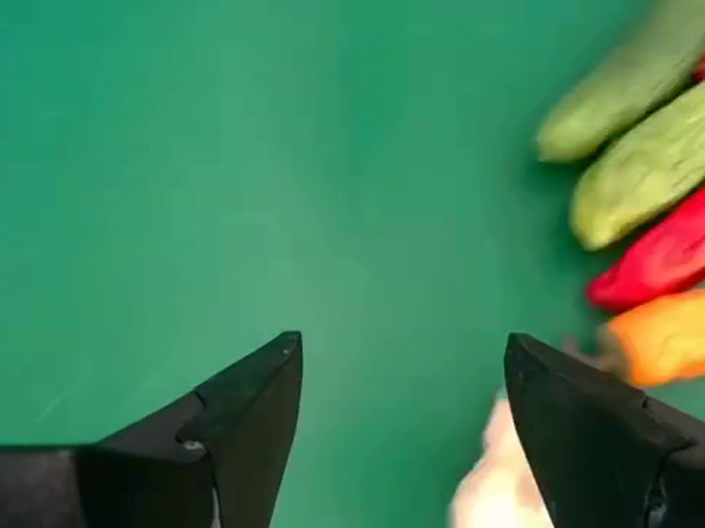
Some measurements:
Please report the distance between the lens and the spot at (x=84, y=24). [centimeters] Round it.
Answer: 30 centimeters
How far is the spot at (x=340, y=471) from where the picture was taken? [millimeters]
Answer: 201 millimeters
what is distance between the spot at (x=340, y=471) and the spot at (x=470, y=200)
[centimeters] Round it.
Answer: 14 centimeters
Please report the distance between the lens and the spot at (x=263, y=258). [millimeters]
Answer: 238 millimeters
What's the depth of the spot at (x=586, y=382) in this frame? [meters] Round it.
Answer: 0.08 meters
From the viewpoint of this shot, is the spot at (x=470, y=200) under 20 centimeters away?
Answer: no
